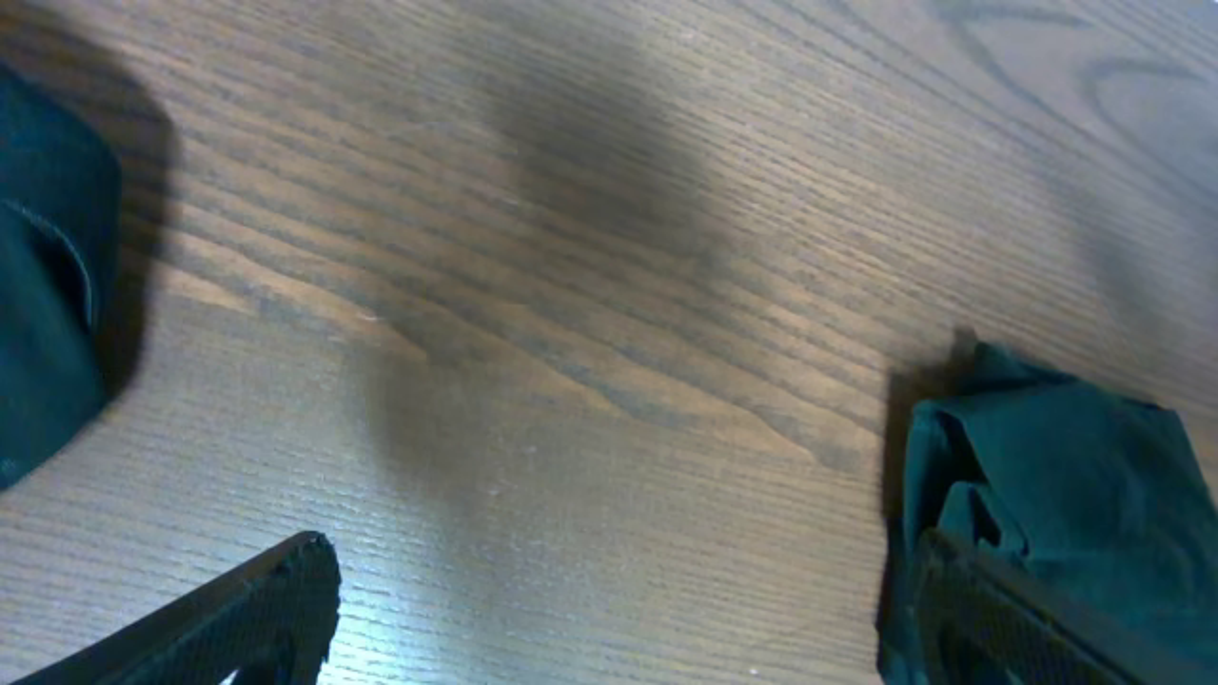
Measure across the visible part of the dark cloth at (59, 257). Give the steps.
Physical size ≈ 9.4 cm
Edges: (59, 107), (59, 448)
Size in pixels = 448 - 107 = 341 px
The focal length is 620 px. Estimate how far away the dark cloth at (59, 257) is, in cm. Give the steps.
Distance from the camera = focal length · physical size / size in pixels = 620 · 9.4 / 341 = 17.1 cm
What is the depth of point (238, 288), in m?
0.207
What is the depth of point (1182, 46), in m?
0.367
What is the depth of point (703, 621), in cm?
23.2
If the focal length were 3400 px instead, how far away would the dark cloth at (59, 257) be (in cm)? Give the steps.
Distance from the camera = focal length · physical size / size in pixels = 3400 · 9.4 / 341 = 93.7 cm
